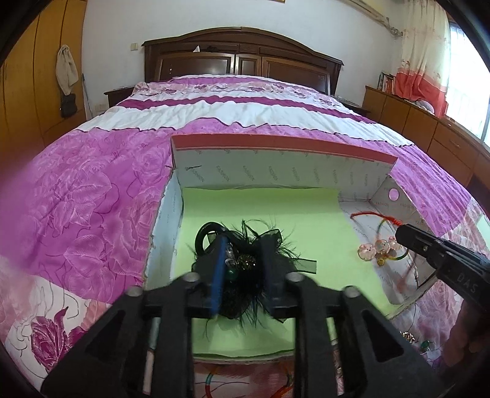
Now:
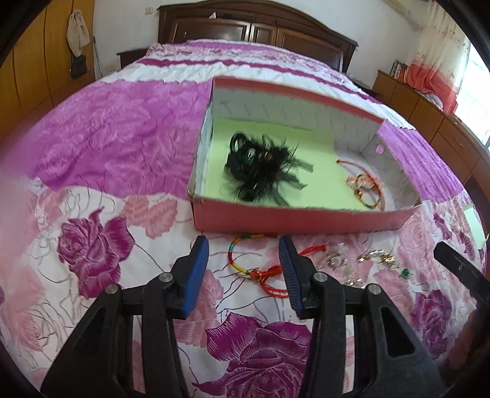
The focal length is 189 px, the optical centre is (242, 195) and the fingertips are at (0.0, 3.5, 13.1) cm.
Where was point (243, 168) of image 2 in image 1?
[216, 282]
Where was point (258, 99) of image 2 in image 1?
[235, 158]
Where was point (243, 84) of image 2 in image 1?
[213, 140]
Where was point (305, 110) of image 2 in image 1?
[301, 164]
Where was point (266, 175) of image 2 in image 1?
[248, 290]
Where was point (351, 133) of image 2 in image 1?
[359, 183]
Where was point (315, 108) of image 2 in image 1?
[313, 159]
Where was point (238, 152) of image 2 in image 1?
[209, 250]
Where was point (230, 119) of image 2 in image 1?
[204, 189]
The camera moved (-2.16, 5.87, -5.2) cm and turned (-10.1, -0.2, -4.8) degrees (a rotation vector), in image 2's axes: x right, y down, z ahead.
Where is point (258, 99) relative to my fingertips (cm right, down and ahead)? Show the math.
In image 1: (235, 158)
Lens distortion: too large to triangulate
Depth by eye ≈ 21.9 cm
Right of the camera ≈ 2.0 cm
Down from the camera ≈ -12.4 cm
From the fingertips = (right, down, depth) - fingertips = (2.0, -12.4, 21.9) - (0.0, 3.5, 13.1) = (2.0, -15.9, 8.8) cm
Between the fingers? no
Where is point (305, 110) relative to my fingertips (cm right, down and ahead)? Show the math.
In image 1: (301, 164)
Lens distortion: too large to triangulate
Depth by eye ≈ 23.1 cm
Right of the camera ≈ 8.8 cm
Down from the camera ≈ -11.8 cm
From the fingertips = (right, down, depth) - fingertips = (8.8, -11.8, 23.1) - (0.0, 3.5, 13.1) = (8.8, -15.3, 10.0) cm
Between the fingers? no
